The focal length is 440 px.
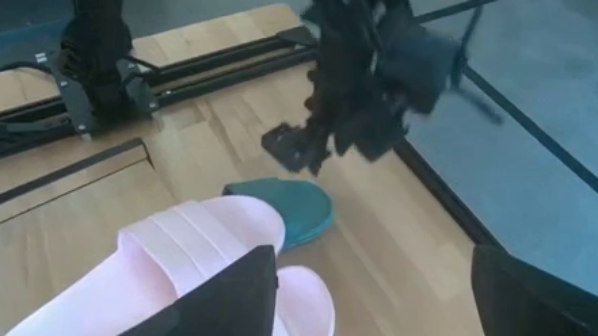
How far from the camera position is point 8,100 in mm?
749

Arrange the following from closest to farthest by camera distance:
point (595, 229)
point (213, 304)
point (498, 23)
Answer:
point (213, 304) → point (595, 229) → point (498, 23)

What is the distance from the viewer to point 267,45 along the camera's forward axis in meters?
0.86

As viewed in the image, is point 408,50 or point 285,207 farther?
point 285,207

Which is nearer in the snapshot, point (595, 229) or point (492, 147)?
point (595, 229)

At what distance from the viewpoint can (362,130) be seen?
473 millimetres

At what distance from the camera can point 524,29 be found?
252.0 centimetres

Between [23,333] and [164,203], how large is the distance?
306 millimetres

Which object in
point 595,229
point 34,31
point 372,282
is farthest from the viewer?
point 34,31

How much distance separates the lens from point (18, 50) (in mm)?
1930

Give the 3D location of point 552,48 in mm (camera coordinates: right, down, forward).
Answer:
(1449, -688, 2416)

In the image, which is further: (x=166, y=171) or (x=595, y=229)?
(x=595, y=229)

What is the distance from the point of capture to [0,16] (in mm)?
1897

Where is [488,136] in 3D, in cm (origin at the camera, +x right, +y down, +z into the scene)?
(86.6, -14.6, 194.1)

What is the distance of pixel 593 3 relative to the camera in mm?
2750

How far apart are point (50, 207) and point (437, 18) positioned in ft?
7.87

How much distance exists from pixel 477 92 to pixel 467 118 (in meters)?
0.22

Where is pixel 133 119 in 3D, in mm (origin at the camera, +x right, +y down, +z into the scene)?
(-263, -76, 747)

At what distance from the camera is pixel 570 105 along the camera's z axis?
2.11 m

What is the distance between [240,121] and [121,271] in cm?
40.7

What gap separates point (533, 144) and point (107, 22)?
185.9 cm

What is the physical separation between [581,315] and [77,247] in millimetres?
636

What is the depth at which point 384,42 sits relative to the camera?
16.11 inches
